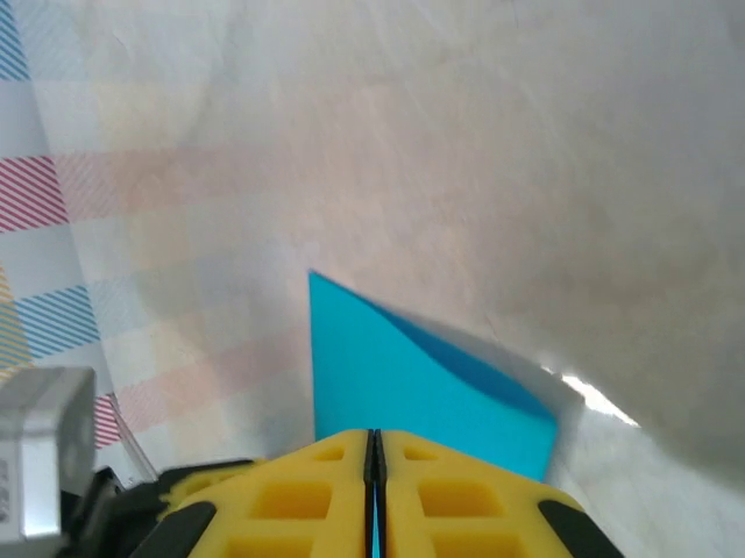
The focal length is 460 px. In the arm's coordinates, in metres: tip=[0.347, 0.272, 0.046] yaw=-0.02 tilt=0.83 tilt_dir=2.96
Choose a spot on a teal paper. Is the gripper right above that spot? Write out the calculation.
Teal paper: at (387, 374)
Going straight down, the gripper lands at: (479, 385)
Offset right in the image ≈ -0.034 m
Offset up in the image ≈ -0.012 m (as if seen from straight overhead; perspective puts the point's pixel above the landing spot)
Image right, in the arm's axes = (cos(yaw), sin(yaw)) = (cos(-0.02), sin(-0.02)) = (1.000, -0.020)
Image up, in the arm's axes = (-sin(yaw), cos(yaw)) = (0.020, 1.000)
Move = offset right · image right + offset up · image up = -0.034 · (1.000, -0.020) + (-0.012) · (0.020, 1.000) = (-0.034, -0.011) m
Target = tip + move = (0.347, 0.272) + (-0.034, -0.011) = (0.313, 0.261) m
Distance to move = √((-0.034)² + (-0.011)²) = 0.036 m
Lined up (within 0.02 m)? 0.036 ≥ 0.02, so no
